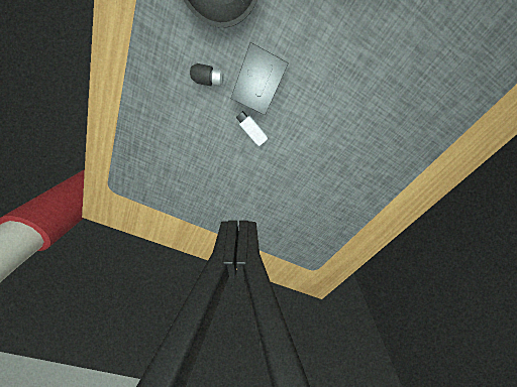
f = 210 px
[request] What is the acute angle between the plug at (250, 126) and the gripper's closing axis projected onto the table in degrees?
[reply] 48
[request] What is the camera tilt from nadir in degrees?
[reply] 32
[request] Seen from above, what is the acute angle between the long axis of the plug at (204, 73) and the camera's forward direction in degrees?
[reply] 83
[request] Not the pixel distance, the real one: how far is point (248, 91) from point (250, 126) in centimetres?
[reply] 5
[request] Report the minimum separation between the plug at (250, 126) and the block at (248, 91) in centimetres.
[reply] 1
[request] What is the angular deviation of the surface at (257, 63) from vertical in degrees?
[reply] 89
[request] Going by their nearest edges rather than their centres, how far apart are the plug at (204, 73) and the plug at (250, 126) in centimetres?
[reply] 4
